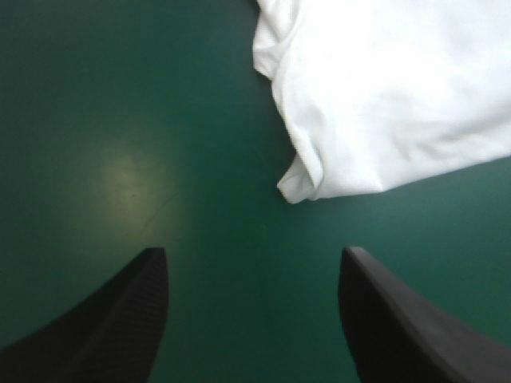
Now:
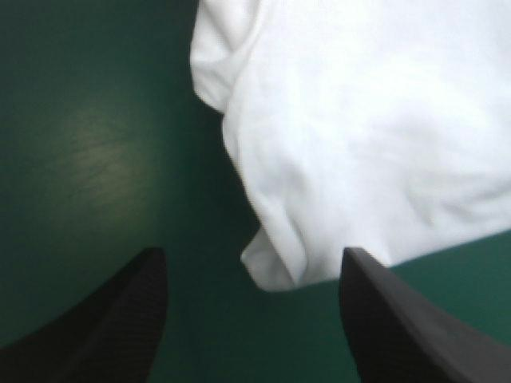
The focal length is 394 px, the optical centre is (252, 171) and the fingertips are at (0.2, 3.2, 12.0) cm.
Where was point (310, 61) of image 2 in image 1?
[330, 47]
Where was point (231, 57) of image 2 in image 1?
[278, 44]
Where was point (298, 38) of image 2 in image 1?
[322, 33]
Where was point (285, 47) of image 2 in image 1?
[313, 38]
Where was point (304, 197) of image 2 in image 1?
[323, 129]
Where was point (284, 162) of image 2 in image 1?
[311, 105]
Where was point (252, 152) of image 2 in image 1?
[291, 98]
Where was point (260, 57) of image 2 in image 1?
[297, 43]
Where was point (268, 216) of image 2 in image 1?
[299, 139]
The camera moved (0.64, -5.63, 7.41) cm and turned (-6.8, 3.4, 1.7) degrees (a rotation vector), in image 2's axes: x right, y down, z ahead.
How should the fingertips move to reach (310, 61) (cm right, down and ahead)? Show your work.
Same point in image 1: (330, 47)
Lens distortion: small
With the camera's turn undone = (330, 47) rotated by (6.8, -3.4, -1.7) degrees = (304, -7)
Disparity in y = -7 − 61 = -68 px
Pixels from centre = -7 − 171 = -178 px
Depth = (focal length × move down − pixels from centre × move ahead) ÷ disparity = (394 × (-5.63) − (-178) × 7.41) ÷ (-68) = (-2218.22 − (-1318.98)) ÷ (-68) = -899.24 ÷ (-68) = 13.2 cm
Right of the camera = (x − centre x) × depth ÷ focal length = (310 − 252) × 13.2 ÷ 394 = 1.9 cm
Down from the camera = (y − centre y) × depth ÷ focal length = (61 − 171) × 13.2 ÷ 394 = -3.7 cm
From the fingertips = (right, down, depth) − fingertips = (1.9, -3.7, 13.2) − (0.2, 3.2, 12.0) = (1.7, -6.9, 1.2) cm
Would the fingertips close on that exact spot? no
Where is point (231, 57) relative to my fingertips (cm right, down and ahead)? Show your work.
Same point in image 1: (278, 44)
Lens distortion: small
With the camera's turn undone = (278, 44) rotated by (6.8, -3.4, -1.7) degrees = (251, -10)
Disparity in y = -10 − 57 = -67 px
Pixels from centre = -10 − 171 = -181 px
Depth = (focal length × move down − pixels from centre × move ahead) ÷ disparity = (394 × (-5.63) − (-181) × 7.41) ÷ (-67) = (-2218.22 − (-1341.21)) ÷ (-67) = -877.01 ÷ (-67) = 13.1 cm
Right of the camera = (x − centre x) × depth ÷ focal length = (231 − 252) × 13.1 ÷ 394 = -0.7 cm
Down from the camera = (y − centre y) × depth ÷ focal length = (57 − 171) × 13.1 ÷ 394 = -3.8 cm
From the fingertips = (right, down, depth) − fingertips = (-0.7, -3.8, 13.1) − (0.2, 3.2, 12.0) = (-0.9, -7.0, 1.1) cm
Would the fingertips close on that exact spot? no
